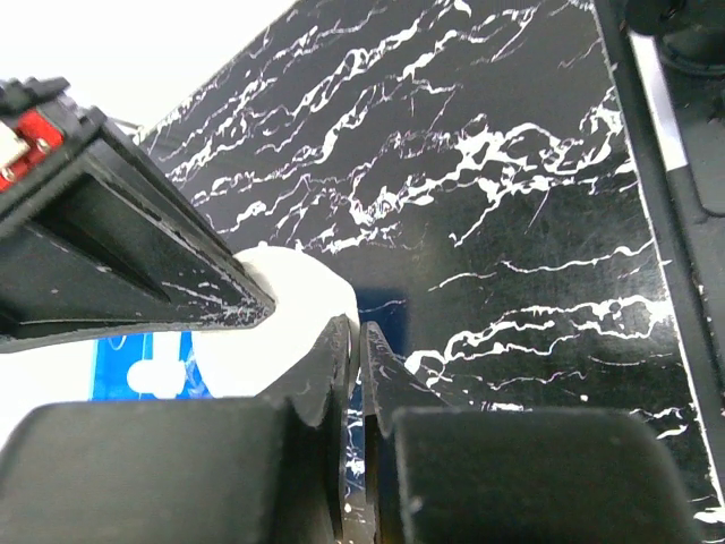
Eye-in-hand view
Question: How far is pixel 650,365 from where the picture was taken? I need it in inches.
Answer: 9.5 in

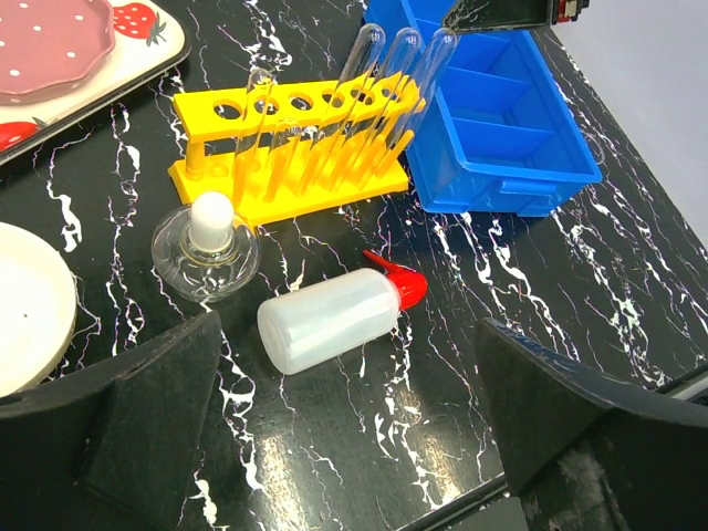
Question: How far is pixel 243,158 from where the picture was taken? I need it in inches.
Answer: 12.8 in

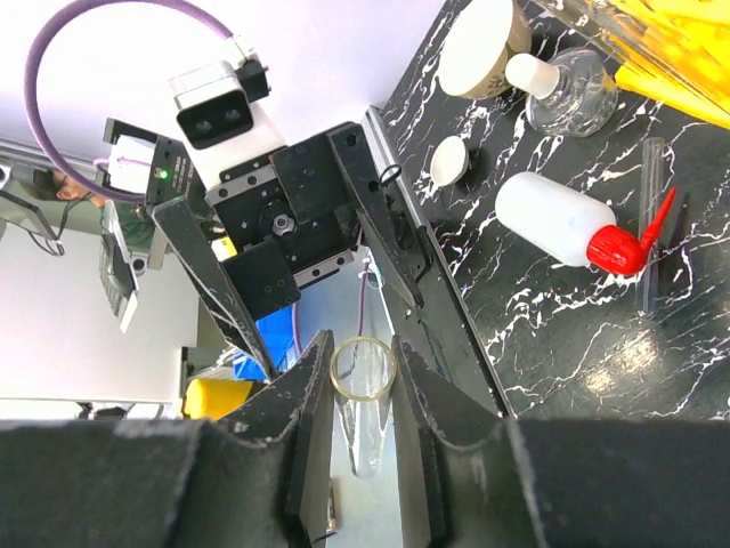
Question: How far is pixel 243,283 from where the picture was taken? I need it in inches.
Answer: 11.8 in

